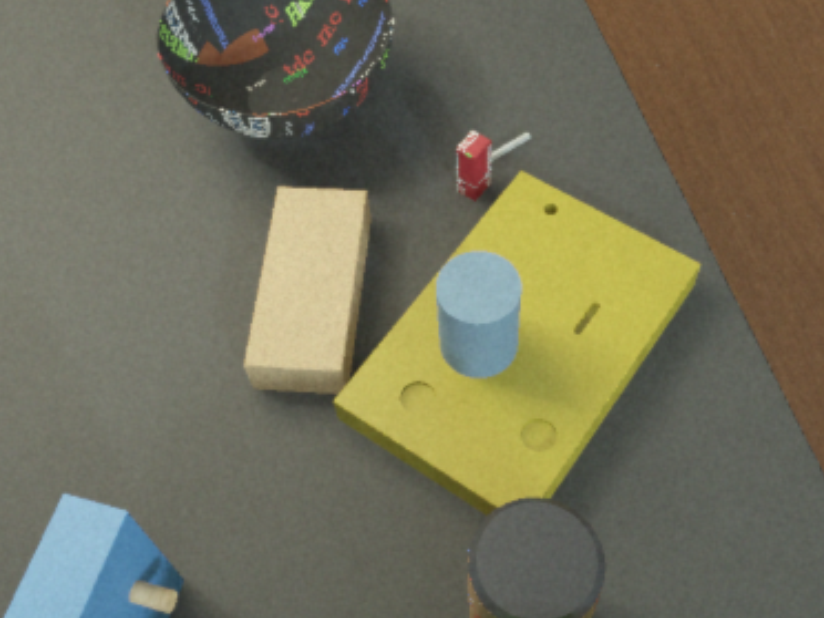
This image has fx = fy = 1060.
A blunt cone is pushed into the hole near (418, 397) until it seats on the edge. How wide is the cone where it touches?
~0.9 inches
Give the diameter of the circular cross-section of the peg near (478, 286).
~2.0 inches
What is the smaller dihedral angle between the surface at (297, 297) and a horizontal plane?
~0°
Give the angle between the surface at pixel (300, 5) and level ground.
~52°
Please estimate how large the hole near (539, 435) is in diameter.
~0.9 inches
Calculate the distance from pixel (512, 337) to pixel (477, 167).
~5.9 inches
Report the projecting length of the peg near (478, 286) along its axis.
~2.7 inches
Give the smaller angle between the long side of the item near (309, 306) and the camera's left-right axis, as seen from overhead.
~85°
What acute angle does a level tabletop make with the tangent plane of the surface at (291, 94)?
~0°
